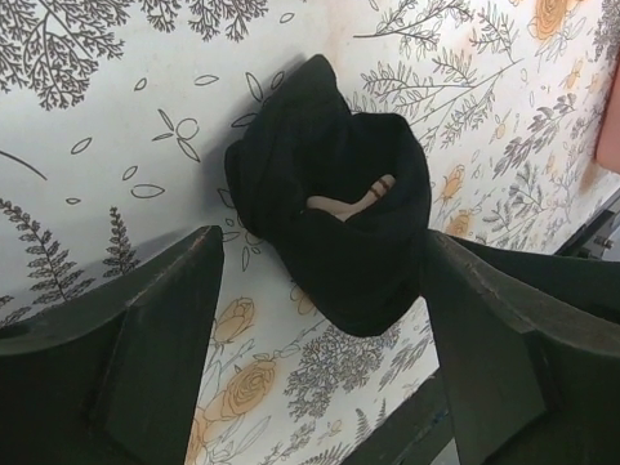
Tell me whether the jaws would still fall short of the black fabric seen at (304, 147) once pushed 10 mm along their axis.
Yep.
Does the ray from the fingers go within 21 mm of the black fabric seen at (304, 147)?
Yep.
